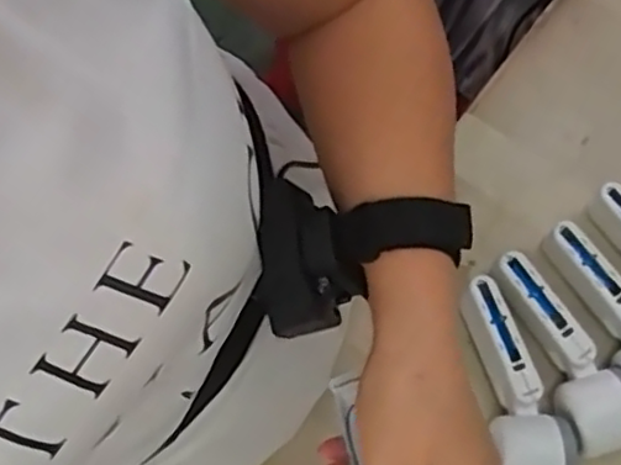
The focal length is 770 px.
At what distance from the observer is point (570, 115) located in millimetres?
674

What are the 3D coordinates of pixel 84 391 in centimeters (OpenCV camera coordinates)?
(-7.7, 5.4, 26.6)

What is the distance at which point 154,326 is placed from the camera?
269mm

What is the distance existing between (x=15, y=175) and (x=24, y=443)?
9.4cm

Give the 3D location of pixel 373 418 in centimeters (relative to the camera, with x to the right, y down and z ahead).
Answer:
(2.7, 7.9, 32.8)

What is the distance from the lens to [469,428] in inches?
12.70

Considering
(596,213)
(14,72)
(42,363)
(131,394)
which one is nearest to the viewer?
(14,72)

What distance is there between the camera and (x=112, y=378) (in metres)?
0.269

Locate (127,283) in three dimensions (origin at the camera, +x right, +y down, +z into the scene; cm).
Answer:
(-6.0, 1.7, 25.8)

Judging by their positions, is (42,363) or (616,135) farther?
(616,135)

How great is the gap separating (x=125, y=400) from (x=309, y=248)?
0.359 ft

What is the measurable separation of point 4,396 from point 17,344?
1.9cm

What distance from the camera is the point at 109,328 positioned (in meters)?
0.262

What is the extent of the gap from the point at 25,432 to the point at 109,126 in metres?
0.106

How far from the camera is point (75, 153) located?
0.235 m

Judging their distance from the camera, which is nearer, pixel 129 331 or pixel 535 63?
pixel 129 331

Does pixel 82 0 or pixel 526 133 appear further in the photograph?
pixel 526 133

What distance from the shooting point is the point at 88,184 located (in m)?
0.240

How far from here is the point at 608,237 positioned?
62.7 centimetres

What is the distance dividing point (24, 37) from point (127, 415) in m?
0.149

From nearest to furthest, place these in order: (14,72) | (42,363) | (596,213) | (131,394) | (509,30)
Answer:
(14,72)
(42,363)
(131,394)
(596,213)
(509,30)

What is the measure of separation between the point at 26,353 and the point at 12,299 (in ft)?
0.070

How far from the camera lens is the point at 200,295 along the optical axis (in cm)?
27.8
